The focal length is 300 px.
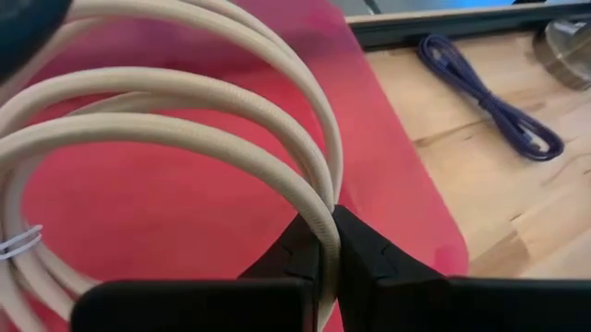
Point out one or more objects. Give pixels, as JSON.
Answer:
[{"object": "beige cable coil", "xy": [185, 120]}]

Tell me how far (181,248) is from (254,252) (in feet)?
0.142

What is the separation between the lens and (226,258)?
181 mm

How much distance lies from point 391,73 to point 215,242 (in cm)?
21.9

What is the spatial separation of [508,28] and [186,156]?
1.318 feet

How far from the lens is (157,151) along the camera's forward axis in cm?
19.3

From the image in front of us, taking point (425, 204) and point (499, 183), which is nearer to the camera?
point (425, 204)

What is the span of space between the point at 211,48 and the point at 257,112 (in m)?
0.181

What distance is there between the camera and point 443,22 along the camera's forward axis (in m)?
0.315

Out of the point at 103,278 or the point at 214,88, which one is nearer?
the point at 214,88

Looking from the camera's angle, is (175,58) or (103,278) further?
(175,58)

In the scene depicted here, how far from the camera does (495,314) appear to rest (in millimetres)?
36

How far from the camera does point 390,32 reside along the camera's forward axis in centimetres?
29.0

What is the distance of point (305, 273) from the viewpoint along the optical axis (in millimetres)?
60

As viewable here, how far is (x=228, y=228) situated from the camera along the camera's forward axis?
0.617 feet

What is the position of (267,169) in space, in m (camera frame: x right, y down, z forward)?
(-0.007, 0.000, 0.070)

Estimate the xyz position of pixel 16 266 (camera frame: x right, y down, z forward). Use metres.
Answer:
(-0.089, 0.031, 0.094)

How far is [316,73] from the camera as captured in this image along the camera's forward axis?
25.5 cm
